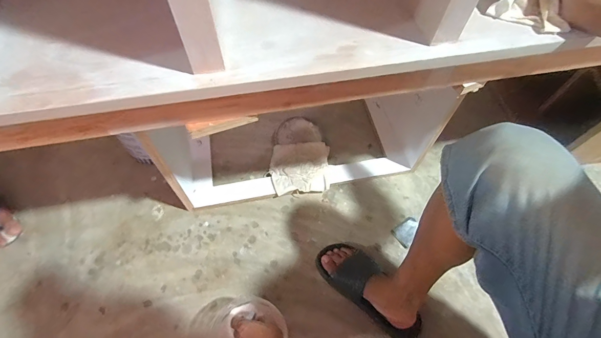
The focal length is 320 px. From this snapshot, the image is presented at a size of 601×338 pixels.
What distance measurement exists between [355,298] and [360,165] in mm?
343

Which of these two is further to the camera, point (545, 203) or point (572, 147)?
point (572, 147)

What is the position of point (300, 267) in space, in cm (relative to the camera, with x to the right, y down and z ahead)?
(-0.1, 23.2, 74.9)

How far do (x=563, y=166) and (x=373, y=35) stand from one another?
0.270 m

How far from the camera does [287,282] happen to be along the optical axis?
0.731m

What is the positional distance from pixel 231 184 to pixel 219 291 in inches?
10.61

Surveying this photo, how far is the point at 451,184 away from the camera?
16.65 inches

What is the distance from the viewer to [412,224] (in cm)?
80.5

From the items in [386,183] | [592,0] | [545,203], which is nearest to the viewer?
[545,203]

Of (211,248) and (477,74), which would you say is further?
(211,248)

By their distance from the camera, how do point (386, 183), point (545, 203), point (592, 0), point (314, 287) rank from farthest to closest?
1. point (386, 183)
2. point (314, 287)
3. point (592, 0)
4. point (545, 203)

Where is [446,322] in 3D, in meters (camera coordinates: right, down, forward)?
(0.322, 0.339, 0.702)

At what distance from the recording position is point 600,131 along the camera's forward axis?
751 millimetres

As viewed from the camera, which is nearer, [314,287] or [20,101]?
[20,101]

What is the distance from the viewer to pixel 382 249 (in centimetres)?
77.4

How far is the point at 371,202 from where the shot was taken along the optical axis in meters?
0.836

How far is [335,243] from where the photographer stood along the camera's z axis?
78.0cm

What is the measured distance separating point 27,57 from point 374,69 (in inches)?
16.84

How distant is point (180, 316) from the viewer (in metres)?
0.695

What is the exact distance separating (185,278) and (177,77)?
20.46 inches

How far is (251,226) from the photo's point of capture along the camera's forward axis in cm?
79.9

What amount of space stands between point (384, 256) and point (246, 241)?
337 mm

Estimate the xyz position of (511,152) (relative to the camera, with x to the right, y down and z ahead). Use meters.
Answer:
(0.237, -0.019, 0.357)
